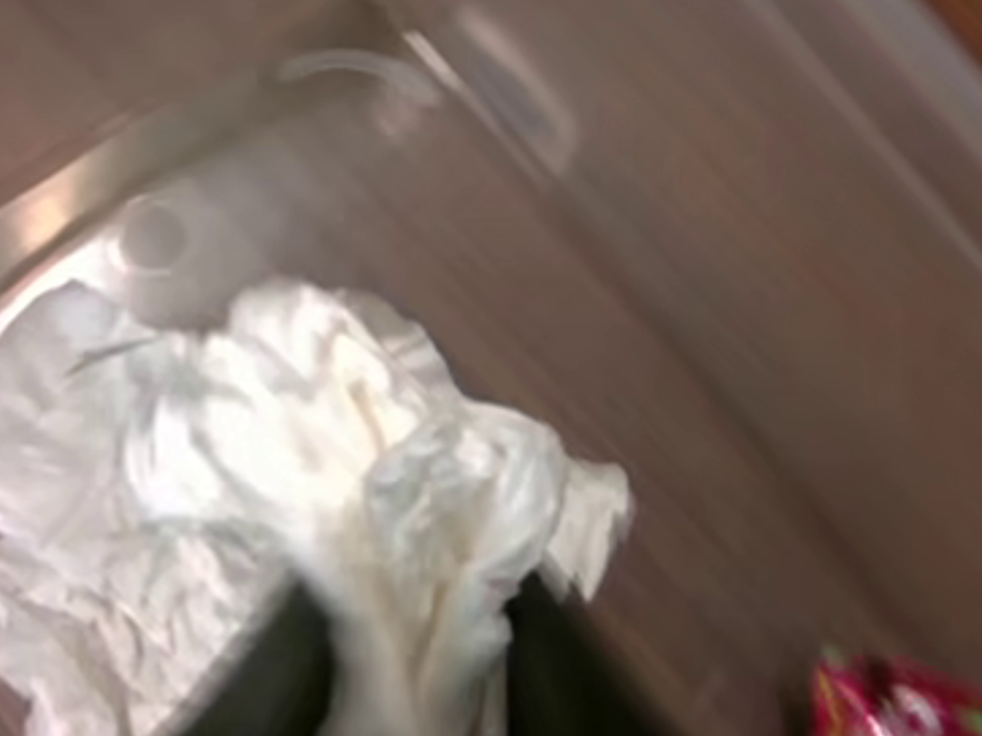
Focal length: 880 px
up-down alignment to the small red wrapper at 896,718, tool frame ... Down: 0.085 m
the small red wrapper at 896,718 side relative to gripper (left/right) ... Right
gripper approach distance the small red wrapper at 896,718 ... 0.048 m
